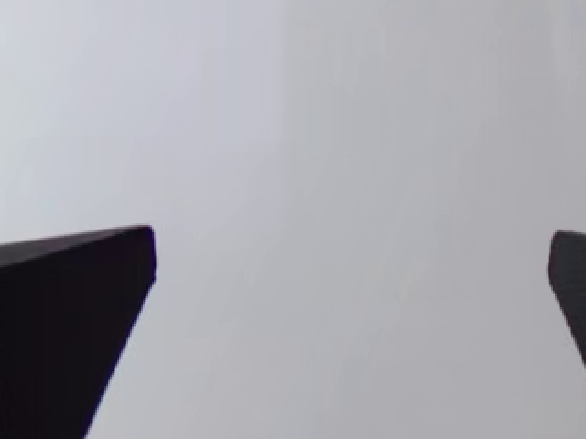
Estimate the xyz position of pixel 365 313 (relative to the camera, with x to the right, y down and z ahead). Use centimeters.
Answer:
(6.3, 8.5, 55.7)

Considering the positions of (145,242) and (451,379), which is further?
(451,379)

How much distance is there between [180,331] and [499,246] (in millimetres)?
297

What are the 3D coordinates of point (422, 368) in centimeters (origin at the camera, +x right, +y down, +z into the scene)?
(11.3, 13.8, 55.3)

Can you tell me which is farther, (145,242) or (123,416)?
(123,416)

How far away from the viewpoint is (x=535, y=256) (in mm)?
544

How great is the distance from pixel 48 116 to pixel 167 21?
0.15m

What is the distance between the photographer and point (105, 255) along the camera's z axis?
95 millimetres

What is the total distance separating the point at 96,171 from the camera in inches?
22.56

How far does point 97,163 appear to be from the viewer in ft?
1.88

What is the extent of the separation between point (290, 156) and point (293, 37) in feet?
0.36

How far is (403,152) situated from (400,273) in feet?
0.36

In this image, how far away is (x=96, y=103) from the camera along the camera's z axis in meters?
0.57

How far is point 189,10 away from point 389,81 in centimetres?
20.2

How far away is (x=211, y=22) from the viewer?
56.9cm

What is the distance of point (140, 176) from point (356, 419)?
0.970 ft

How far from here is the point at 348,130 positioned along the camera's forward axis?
1.834ft

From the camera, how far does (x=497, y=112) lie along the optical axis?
0.55 meters

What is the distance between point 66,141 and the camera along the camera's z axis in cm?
57.6

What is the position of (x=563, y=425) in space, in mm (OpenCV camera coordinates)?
(249, 209, 544)

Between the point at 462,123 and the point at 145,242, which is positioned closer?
the point at 145,242
